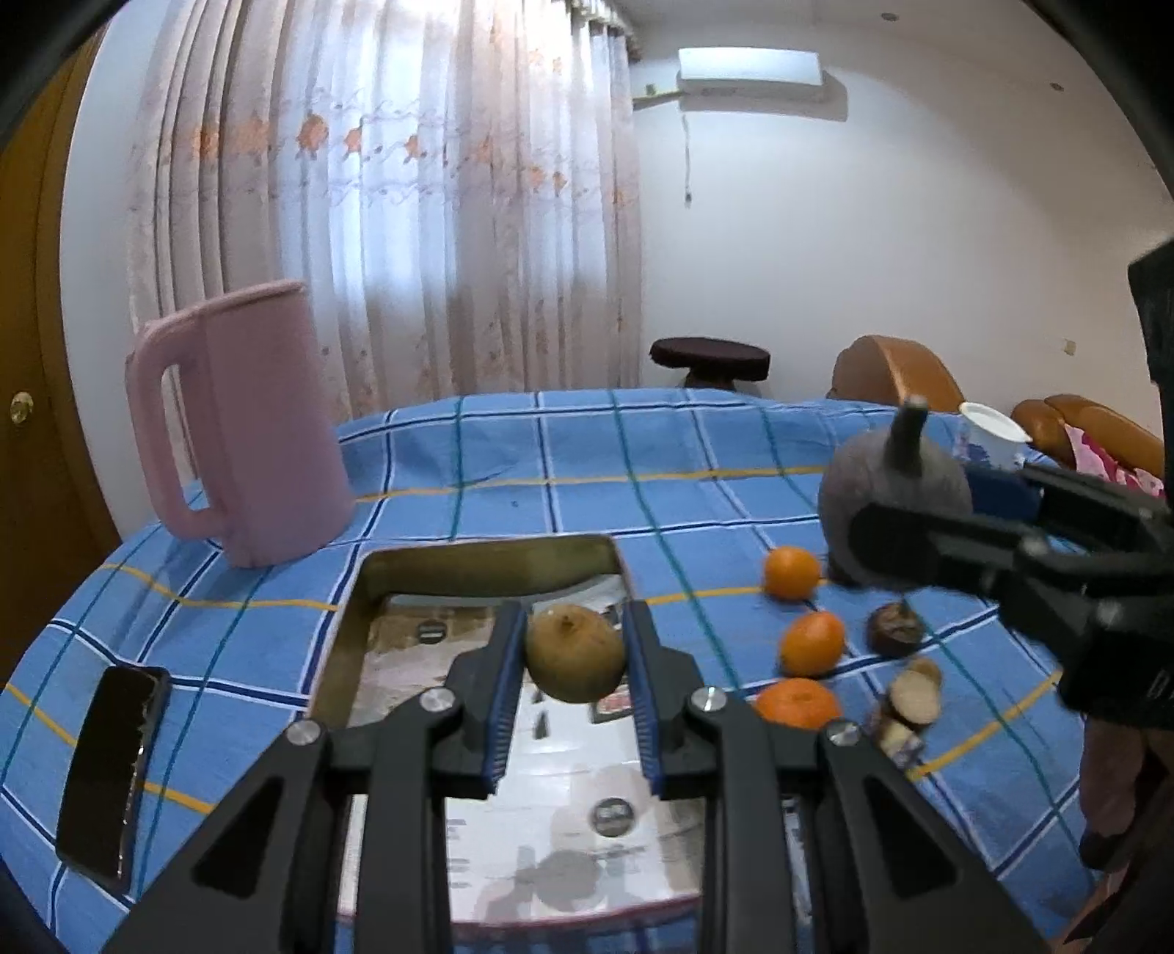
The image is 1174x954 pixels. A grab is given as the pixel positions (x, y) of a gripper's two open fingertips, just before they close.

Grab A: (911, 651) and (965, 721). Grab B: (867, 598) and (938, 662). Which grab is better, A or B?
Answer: B

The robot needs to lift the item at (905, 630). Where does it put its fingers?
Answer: [[835, 608], [949, 653]]

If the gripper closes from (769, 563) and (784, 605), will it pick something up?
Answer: Yes

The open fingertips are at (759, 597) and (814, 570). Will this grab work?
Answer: Yes

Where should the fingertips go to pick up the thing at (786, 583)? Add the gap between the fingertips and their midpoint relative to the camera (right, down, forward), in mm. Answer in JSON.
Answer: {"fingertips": [[729, 570], [845, 595]], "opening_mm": 83, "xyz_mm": [141, 54, 269]}

